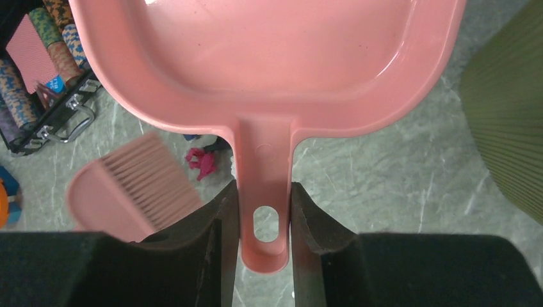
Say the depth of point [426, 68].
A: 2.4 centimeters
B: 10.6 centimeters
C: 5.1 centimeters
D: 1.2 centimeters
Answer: B
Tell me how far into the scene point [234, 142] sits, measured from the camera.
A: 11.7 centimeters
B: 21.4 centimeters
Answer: A
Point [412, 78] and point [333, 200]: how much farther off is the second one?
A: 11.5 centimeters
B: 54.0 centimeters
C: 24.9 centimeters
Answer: C
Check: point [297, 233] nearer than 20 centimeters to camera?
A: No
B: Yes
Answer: B
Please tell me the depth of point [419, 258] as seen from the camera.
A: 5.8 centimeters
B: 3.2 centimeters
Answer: B
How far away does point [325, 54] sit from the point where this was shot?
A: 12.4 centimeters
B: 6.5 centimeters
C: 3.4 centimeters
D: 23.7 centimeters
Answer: A
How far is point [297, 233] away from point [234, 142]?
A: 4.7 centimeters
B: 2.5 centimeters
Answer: A
